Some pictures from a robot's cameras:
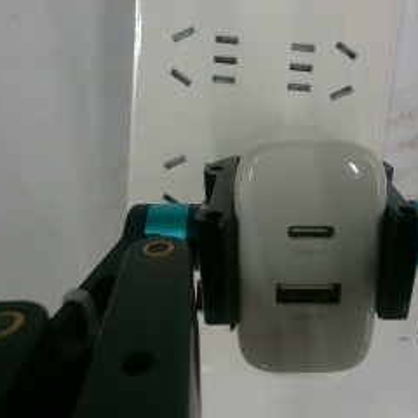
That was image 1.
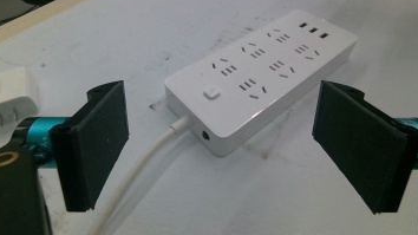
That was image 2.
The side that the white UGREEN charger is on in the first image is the right.
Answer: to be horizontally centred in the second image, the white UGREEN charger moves right.
